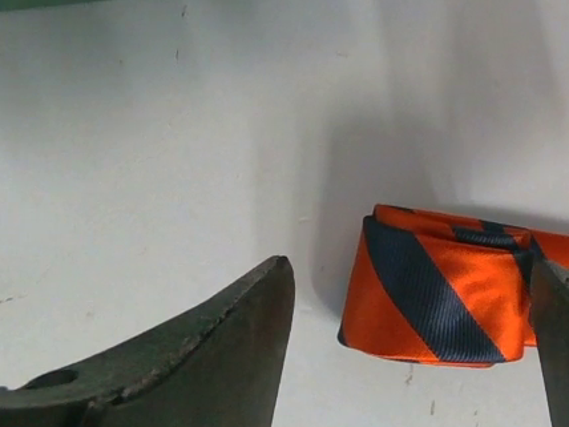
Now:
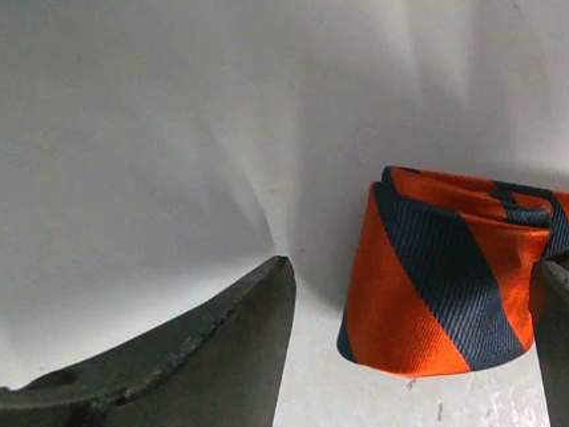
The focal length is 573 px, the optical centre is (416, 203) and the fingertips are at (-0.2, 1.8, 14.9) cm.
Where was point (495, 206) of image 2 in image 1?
[469, 237]
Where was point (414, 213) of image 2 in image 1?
[399, 240]
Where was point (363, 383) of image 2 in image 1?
[366, 376]
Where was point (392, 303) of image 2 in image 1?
[382, 308]
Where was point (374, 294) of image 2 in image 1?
[367, 301]
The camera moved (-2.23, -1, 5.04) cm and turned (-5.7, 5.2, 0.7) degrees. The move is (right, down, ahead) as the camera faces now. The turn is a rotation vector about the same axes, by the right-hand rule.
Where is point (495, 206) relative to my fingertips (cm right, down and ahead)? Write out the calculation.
In image 1: (469, 237)
Lens distortion: small
With the camera's turn undone = (469, 237) rotated by (5.7, -5.2, -0.7) degrees = (417, 180)
Disparity in x = 417 − 495 = -78 px
Pixels from centre = 417 − 416 = 1 px
Depth = (focal length × move right − pixels from centre × move ahead) ÷ disparity = (573 × (-2.23) − 1 × 5.04) ÷ (-78) = (-1277.79 − 5.04) ÷ (-78) = -1282.83 ÷ (-78) = 16.4 cm
Right of the camera = (x − centre x) × depth ÷ focal length = (495 − 416) × 16.4 ÷ 573 = 2.3 cm
Down from the camera = (y − centre y) × depth ÷ focal length = (206 − 203) × 16.4 ÷ 573 = 0.1 cm
From the fingertips = (right, down, depth) − fingertips = (2.3, 0.1, 16.4) − (-0.2, 1.8, 14.9) = (2.5, -1.7, 1.5) cm
Would the fingertips close on that exact spot? no
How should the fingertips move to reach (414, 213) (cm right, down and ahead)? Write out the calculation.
In image 1: (399, 240)
Lens distortion: small
With the camera's turn undone = (399, 240) rotated by (5.7, -5.2, -0.7) degrees = (347, 183)
Disparity in x = 347 − 414 = -67 px
Pixels from centre = 347 − 416 = -69 px
Depth = (focal length × move right − pixels from centre × move ahead) ÷ disparity = (573 × (-2.23) − (-69) × 5.04) ÷ (-67) = (-1277.79 − (-347.76)) ÷ (-67) = -930.03 ÷ (-67) = 13.9 cm
Right of the camera = (x − centre x) × depth ÷ focal length = (414 − 416) × 13.9 ÷ 573 = 0.0 cm
Down from the camera = (y − centre y) × depth ÷ focal length = (213 − 203) × 13.9 ÷ 573 = 0.2 cm
From the fingertips = (right, down, depth) − fingertips = (0.0, 0.2, 13.9) − (-0.2, 1.8, 14.9) = (0.2, -1.6, -1.0) cm
Would the fingertips close on that exact spot? maybe
